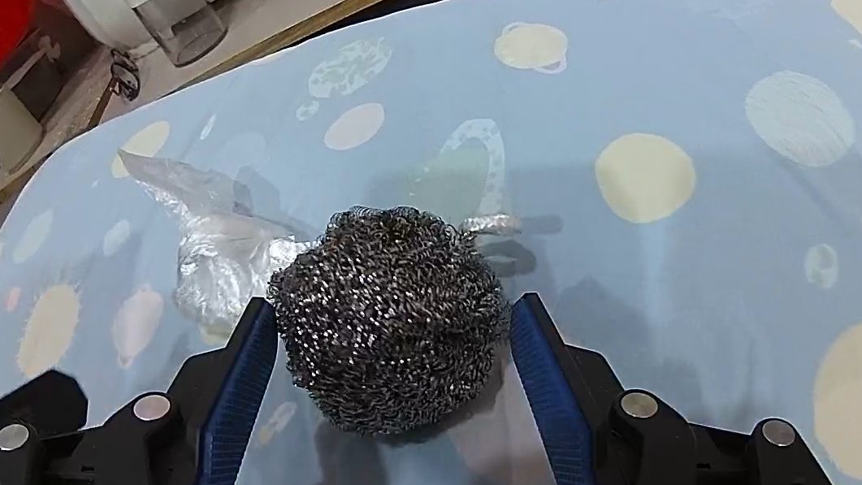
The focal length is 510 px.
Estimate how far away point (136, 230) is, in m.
0.250
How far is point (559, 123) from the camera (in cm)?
18.1
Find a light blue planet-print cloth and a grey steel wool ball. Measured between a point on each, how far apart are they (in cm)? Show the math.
Light blue planet-print cloth: pixel (766, 197), depth ~ 13.0 cm
Grey steel wool ball: pixel (392, 318), depth ~ 10.8 cm
Difference across the image ~ 12.3 cm
Depth difference = 13.0 - 10.8 = 2.2 cm
Total distance = sqrt(difference across the image**2 + depth difference**2) = sqrt(12.3**2 + 2.2**2) = 12.5 cm
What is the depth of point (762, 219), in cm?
12.6
